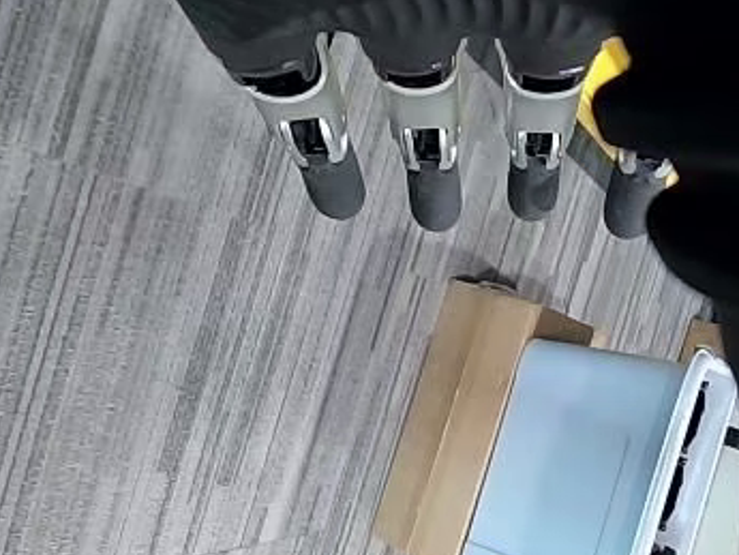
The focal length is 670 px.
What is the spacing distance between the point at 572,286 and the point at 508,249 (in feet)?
0.930

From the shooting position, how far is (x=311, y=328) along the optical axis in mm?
864

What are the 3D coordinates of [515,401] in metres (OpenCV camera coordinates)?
(0.216, 0.185, 0.966)

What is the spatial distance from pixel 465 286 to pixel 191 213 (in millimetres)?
459

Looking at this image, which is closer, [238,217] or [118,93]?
[118,93]

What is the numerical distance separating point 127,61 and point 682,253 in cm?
65.0

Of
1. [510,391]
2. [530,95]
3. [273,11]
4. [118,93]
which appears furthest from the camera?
[510,391]

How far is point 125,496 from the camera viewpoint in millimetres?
729

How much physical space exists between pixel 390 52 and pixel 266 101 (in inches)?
1.30

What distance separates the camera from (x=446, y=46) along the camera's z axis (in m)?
0.107

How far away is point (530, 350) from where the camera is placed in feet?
3.173

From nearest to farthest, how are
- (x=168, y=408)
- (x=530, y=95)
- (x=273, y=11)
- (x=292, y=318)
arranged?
(x=273, y=11) → (x=530, y=95) → (x=168, y=408) → (x=292, y=318)

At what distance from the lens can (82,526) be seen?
0.705m

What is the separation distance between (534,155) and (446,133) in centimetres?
2.4

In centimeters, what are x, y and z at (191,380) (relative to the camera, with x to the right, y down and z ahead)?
(-19.0, 11.4, 75.8)

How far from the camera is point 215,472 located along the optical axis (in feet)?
2.643

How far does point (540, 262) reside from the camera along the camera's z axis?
1233 millimetres

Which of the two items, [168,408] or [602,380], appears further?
[602,380]

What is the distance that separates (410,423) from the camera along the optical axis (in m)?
1.052

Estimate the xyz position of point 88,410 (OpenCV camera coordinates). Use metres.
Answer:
(-0.266, 0.130, 0.685)

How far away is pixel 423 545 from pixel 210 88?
27.93 inches

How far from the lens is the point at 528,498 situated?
0.932 metres
